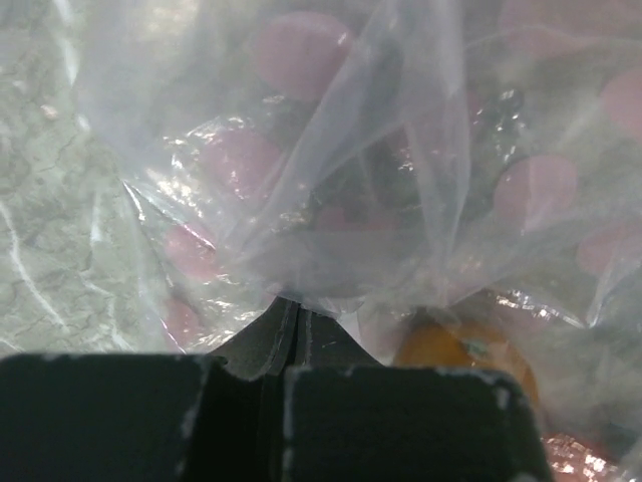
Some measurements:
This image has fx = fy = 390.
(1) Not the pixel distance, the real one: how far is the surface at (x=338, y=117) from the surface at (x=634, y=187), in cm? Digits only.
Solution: 9.4
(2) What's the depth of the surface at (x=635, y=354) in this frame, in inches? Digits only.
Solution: 6.6
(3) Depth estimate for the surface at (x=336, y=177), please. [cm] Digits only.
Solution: 12.5
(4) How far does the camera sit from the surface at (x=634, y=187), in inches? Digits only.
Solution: 4.7
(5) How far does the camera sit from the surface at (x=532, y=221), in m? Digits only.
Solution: 0.128
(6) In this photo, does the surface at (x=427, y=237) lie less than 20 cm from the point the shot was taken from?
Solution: yes
